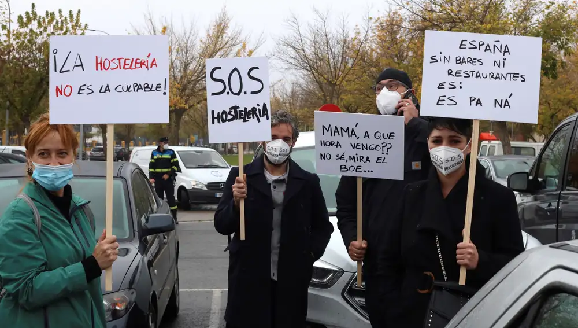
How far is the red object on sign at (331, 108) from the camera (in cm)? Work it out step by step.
Edges: (318, 109), (341, 110)
Physical span ≈ 22.0 cm
Apparent span = √((341 - 318)² + (110 - 109)²) = 23 px
Focal length ≈ 610 px
Distance from the camera = focal length × physical span / apparent span = 610 × 22.0 / 23 = 583.5 cm
